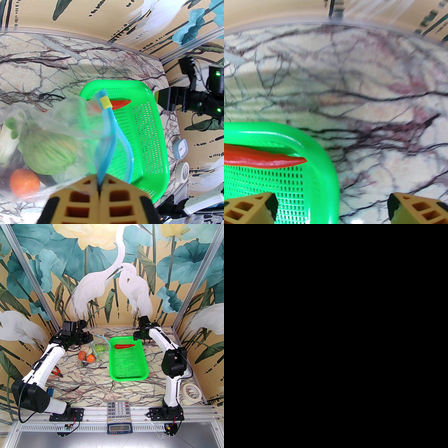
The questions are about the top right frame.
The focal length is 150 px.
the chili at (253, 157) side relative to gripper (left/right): Left.
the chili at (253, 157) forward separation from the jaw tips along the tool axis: 3.2 in.
